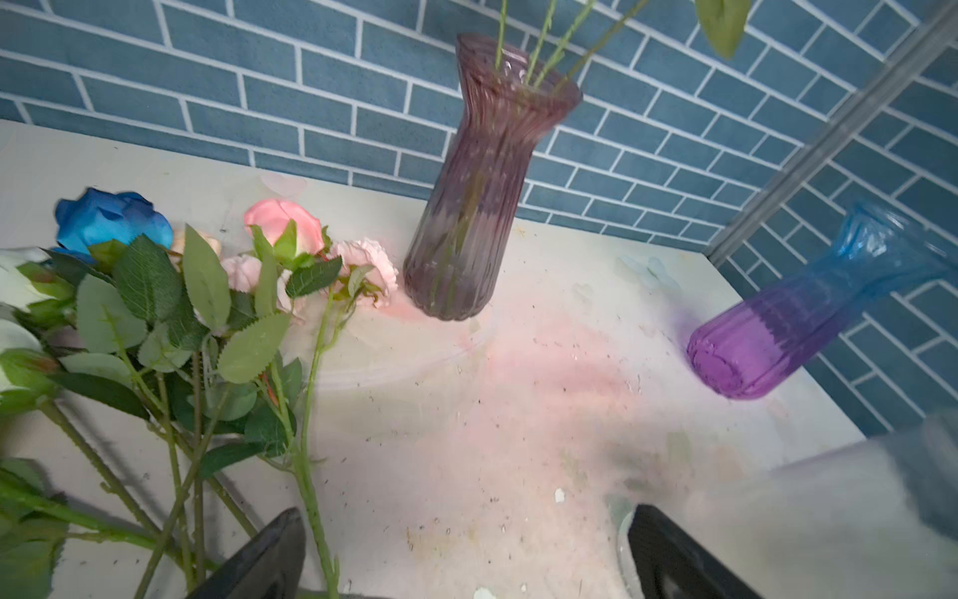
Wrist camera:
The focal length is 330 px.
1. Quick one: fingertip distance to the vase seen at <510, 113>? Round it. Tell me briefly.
roughly 9 inches
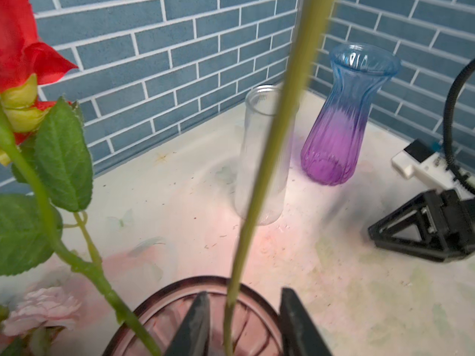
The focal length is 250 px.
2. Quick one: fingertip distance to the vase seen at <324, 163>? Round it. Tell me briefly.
roughly 15 inches
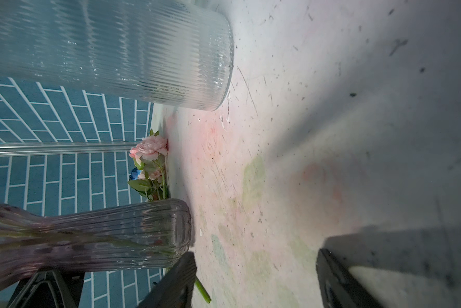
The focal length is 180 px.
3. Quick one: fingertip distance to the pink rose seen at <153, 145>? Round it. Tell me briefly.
roughly 16 inches
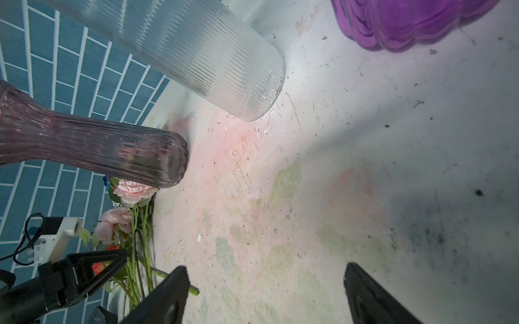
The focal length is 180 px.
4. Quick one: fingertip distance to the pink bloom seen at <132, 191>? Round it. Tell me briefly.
roughly 15 inches
